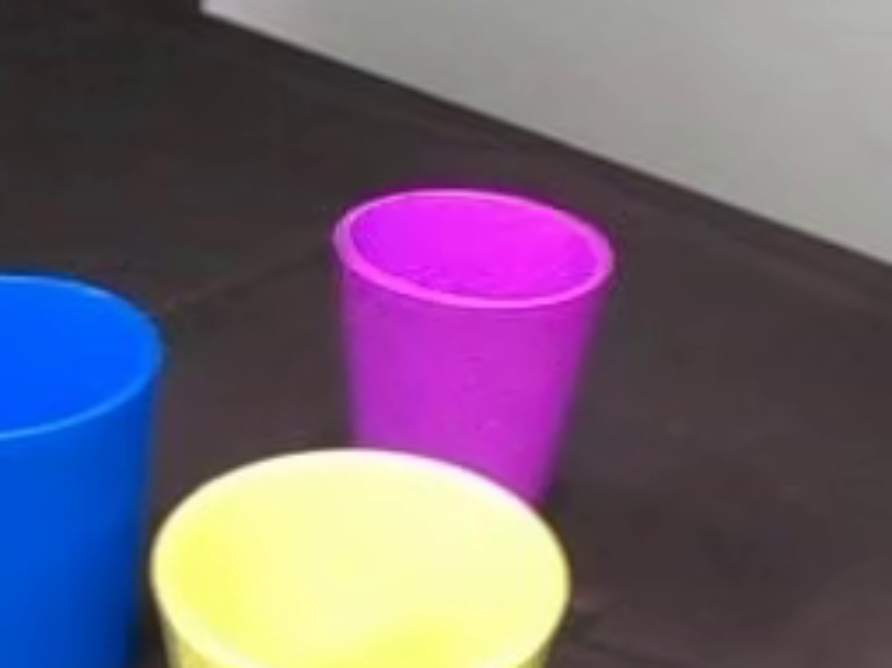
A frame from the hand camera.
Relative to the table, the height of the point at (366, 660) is 45 mm.
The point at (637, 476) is 0 mm above the table.
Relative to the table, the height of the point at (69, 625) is 31 mm.
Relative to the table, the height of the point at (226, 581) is 68 mm.
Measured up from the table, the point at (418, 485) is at 79 mm.
